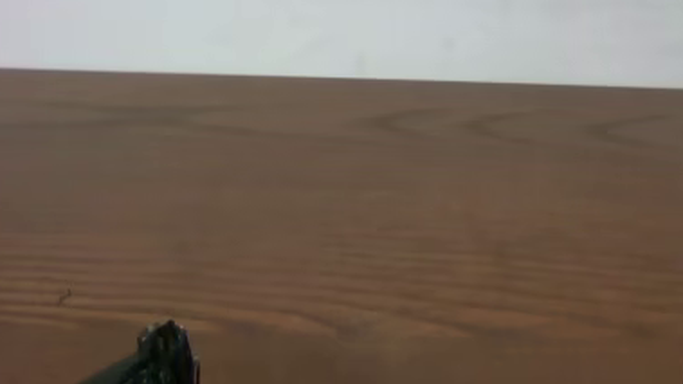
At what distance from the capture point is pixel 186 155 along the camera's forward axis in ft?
1.637

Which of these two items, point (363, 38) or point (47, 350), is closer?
point (47, 350)

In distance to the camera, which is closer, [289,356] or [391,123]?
[289,356]

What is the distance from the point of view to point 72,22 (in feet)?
2.089

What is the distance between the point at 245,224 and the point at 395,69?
0.901ft

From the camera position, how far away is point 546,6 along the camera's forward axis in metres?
0.549

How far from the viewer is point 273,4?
1.944ft

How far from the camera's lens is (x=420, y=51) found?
0.595m

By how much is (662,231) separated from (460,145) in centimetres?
17.9

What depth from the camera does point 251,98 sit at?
59.0cm

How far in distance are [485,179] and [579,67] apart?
224mm

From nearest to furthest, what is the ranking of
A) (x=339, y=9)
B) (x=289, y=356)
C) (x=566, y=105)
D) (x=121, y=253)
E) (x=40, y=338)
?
(x=289, y=356)
(x=40, y=338)
(x=121, y=253)
(x=566, y=105)
(x=339, y=9)

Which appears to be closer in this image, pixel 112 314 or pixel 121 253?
pixel 112 314

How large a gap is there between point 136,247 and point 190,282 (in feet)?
0.178

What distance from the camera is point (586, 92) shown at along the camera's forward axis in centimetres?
57.1

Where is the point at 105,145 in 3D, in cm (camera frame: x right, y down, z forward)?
(-19.2, -3.9, 52.0)

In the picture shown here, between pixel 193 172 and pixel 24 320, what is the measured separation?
16.0 centimetres

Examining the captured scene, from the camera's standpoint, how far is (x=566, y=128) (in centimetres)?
50.9

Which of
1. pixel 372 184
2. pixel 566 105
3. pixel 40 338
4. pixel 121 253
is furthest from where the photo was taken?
pixel 566 105

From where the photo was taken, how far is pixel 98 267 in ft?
1.271

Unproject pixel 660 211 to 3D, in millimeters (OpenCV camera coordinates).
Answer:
(232, 15, 396)

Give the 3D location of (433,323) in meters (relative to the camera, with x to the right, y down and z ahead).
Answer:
(0.052, 0.074, 0.327)

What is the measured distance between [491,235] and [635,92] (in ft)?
0.989
